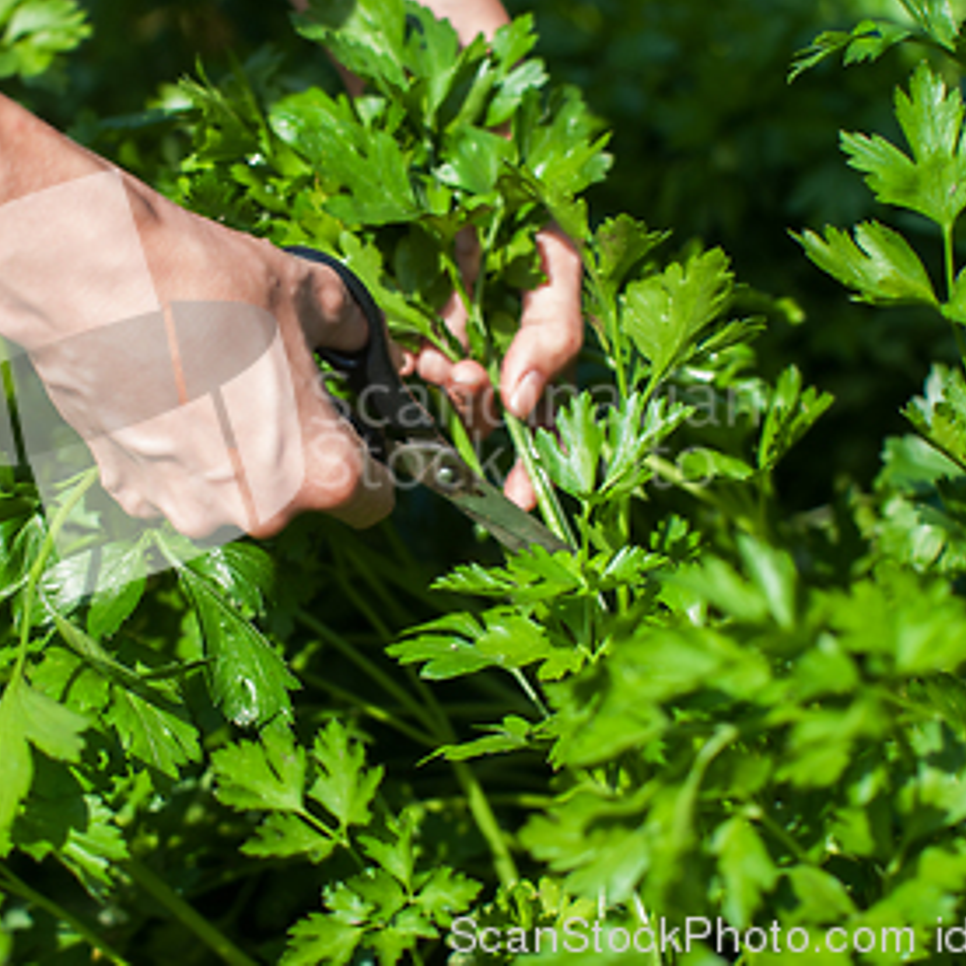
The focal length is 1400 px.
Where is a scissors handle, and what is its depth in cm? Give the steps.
Position in the image: (372, 372)
Edge pixels: (327, 253), (390, 463)
Size in the image = √((390 − 327)² + (463 − 253)²) = 219 px
Physical size ≈ 5.4 cm
Depth = focal length × physical size ÷ size in the image = 1400 × 5.4 ÷ 219 = 34.5 cm
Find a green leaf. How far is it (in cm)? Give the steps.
Position in the image: (236, 656)
Edge pixels: (190, 565), (271, 719)
Size in the image = √((271 − 190)² + (719 − 565)²) = 174 px
Physical size ≈ 3.9 cm
Depth = focal length × physical size ÷ size in the image = 1400 × 3.9 ÷ 174 = 31.4 cm
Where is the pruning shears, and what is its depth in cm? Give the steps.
Position in the image: (418, 428)
Edge pixels: (288, 250), (512, 547)
Size in the image = √((512 − 288)² + (547 − 250)²) = 372 px
Physical size ≈ 9.1 cm
Depth = focal length × physical size ÷ size in the image = 1400 × 9.1 ÷ 372 = 34.2 cm
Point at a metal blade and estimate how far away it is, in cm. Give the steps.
Position in the image: (474, 495)
Edge pixels: (397, 446), (572, 551)
Size in the image = √((572 − 397)² + (551 − 446)²) = 204 px
Physical size ≈ 4.9 cm
Depth = focal length × physical size ÷ size in the image = 1400 × 4.9 ÷ 204 = 33.6 cm
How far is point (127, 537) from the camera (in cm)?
33.8
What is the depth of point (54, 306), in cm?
30.2
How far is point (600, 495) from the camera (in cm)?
31.5
